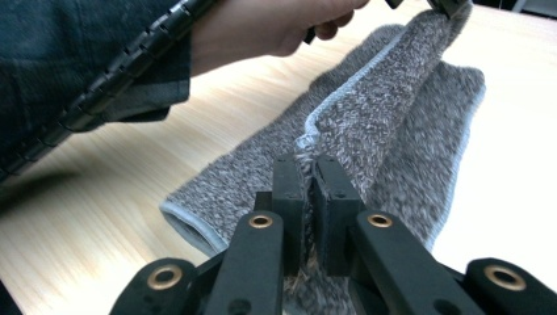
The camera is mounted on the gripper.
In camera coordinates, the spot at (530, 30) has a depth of 36.3 centimetres.
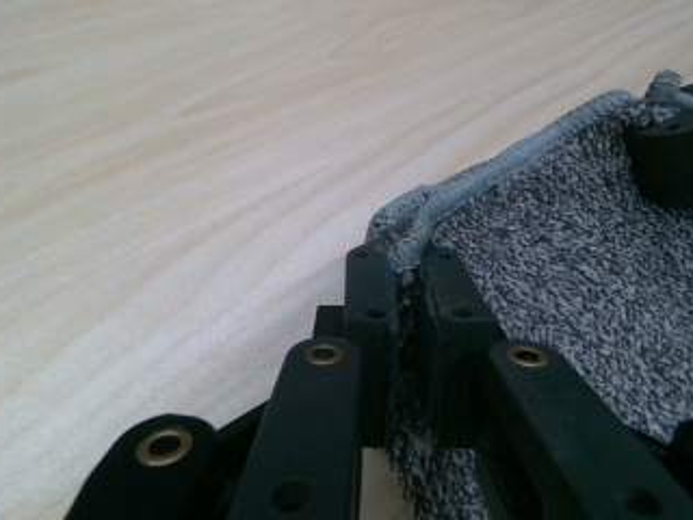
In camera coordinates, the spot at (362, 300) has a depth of 8.1 centimetres.
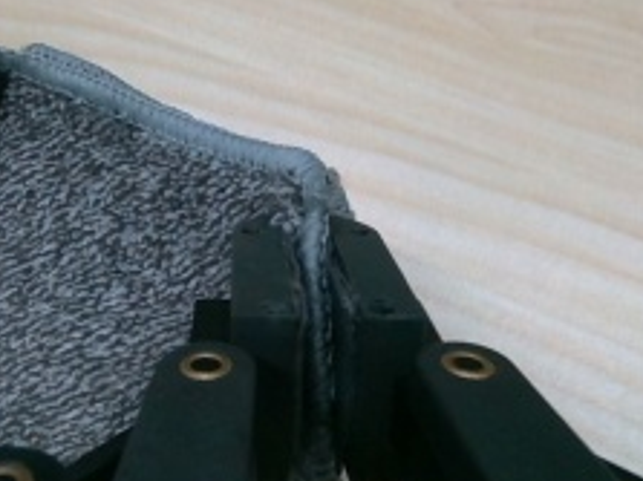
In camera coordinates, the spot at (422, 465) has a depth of 7.2 centimetres.
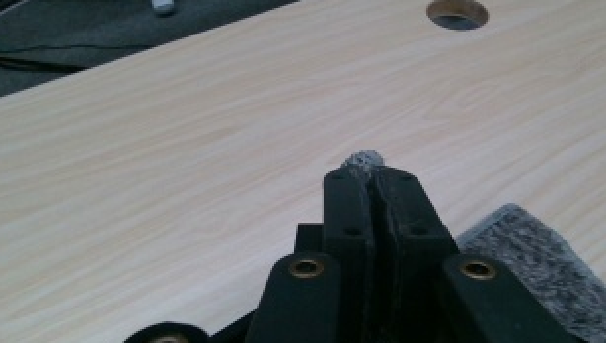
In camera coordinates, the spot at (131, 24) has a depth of 151.2 centimetres.
